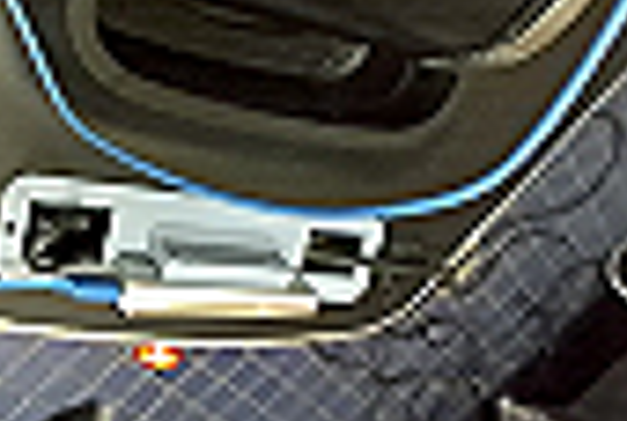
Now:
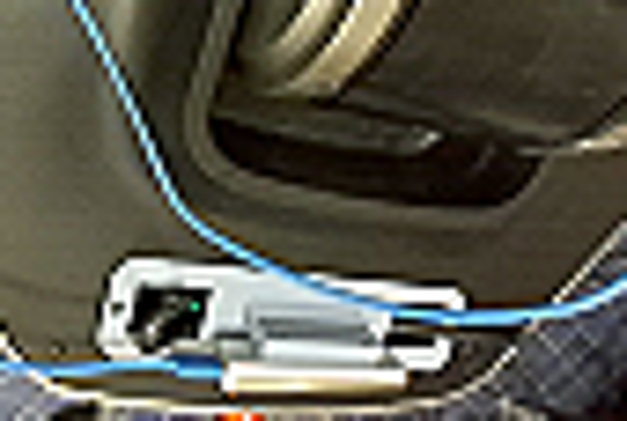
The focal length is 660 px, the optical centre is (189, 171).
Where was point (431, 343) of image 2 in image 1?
[348, 273]
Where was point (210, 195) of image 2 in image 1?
[100, 104]
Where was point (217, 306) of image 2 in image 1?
[119, 228]
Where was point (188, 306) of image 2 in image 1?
[85, 226]
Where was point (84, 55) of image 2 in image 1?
out of view
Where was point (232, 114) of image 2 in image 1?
[136, 27]
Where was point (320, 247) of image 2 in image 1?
[228, 167]
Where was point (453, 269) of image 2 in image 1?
[370, 196]
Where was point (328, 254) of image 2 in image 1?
[237, 176]
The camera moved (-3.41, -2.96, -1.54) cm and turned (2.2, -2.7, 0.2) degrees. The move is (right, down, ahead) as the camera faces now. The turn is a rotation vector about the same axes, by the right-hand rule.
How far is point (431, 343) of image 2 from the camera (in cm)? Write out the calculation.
Same point in image 1: (348, 273)
Lens distortion: small
Without the rotation = (348, 273) rotated by (-2.2, 2.7, -0.2) degrees = (383, 300)
Parallax in x = 383 - 431 = -48 px
Pixels from centre = 383 - 189 = 194 px
Depth = (focal length × move right - pixels from centre × move ahead) / parallax = (660 × (-3.41) - 194 × (-1.54)) / (-48) = (-2250.6 - (-298.76)) / (-48) = -1951.84 / (-48) = 40.7 cm
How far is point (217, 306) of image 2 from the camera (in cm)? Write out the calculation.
Same point in image 1: (119, 228)
Lens distortion: small
Without the rotation = (119, 228) rotated by (-2.2, 2.7, -0.2) degrees = (150, 254)
Parallax in x = 150 - 217 = -67 px
Pixels from centre = 150 - 189 = -39 px
Depth = (focal length × move right - pixels from centre × move ahead) / parallax = (660 × (-3.41) - (-39) × (-1.54)) / (-67) = (-2250.6 - 60.06) / (-67) = -2310.66 / (-67) = 34.5 cm
